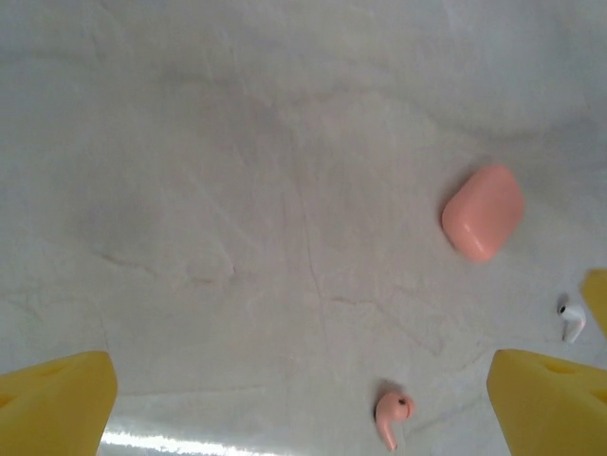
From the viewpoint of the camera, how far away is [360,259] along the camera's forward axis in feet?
0.666

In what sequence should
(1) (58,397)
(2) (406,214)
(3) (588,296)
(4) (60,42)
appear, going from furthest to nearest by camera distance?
1. (2) (406,214)
2. (3) (588,296)
3. (4) (60,42)
4. (1) (58,397)

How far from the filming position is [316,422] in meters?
0.191

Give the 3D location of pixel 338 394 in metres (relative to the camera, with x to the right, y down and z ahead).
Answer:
(0.021, 0.088, 0.197)

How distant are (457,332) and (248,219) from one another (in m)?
0.156

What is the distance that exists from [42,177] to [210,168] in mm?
64

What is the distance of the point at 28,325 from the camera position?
0.450ft

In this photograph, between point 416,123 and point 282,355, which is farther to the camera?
point 416,123

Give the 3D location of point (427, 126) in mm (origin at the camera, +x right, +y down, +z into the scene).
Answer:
(78, -62, 225)

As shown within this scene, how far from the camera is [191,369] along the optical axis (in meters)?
0.163

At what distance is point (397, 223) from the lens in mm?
214

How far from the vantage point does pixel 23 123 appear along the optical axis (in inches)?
5.38

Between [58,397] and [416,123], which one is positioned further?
[416,123]

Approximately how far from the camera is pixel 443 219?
0.736 feet

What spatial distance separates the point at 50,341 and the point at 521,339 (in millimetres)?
285

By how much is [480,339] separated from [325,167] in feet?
0.519

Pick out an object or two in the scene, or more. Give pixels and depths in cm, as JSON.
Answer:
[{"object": "pink earbud", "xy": [391, 418], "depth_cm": 20.1}, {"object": "white earbud", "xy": [571, 322], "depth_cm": 28.5}]

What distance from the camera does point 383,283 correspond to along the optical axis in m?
0.210
